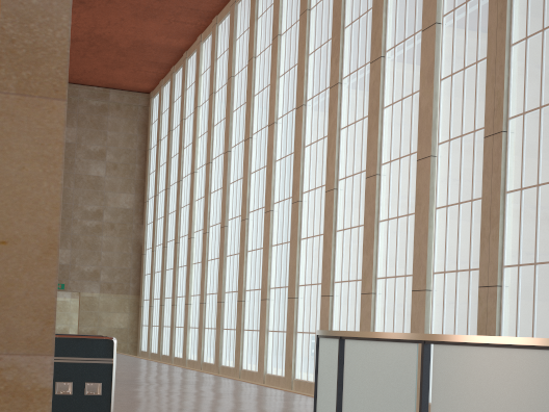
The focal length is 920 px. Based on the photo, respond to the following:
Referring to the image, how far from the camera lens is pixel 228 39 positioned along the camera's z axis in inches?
1784

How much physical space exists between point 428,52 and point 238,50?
19714mm

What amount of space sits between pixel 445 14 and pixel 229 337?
20.9 m

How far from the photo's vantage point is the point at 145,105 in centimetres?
6312

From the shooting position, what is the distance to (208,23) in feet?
159

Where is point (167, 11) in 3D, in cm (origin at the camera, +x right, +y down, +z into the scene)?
(-529, -957, 4719)

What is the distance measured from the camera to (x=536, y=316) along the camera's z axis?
63.1ft

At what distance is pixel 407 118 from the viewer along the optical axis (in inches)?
1024

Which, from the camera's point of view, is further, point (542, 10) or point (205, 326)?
point (205, 326)

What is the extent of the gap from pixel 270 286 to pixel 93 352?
896 inches

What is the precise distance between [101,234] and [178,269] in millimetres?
11442

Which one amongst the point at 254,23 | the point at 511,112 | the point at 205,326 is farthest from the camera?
the point at 205,326

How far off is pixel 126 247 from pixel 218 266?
1998 cm

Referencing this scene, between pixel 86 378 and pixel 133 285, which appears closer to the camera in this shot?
pixel 86 378

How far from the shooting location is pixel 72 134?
6152 centimetres

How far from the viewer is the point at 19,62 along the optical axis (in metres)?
7.55

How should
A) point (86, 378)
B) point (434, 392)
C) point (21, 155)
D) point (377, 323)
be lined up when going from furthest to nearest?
1. point (377, 323)
2. point (86, 378)
3. point (434, 392)
4. point (21, 155)

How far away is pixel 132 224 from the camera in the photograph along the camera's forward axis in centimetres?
6211

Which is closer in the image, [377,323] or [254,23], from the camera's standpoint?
[377,323]

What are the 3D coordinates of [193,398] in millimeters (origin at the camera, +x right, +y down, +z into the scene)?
(-1952, 4653, 21943)

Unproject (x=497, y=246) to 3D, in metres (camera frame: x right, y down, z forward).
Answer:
(5.03, 0.90, 20.66)

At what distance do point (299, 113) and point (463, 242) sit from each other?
1300cm

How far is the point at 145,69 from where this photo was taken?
57566mm
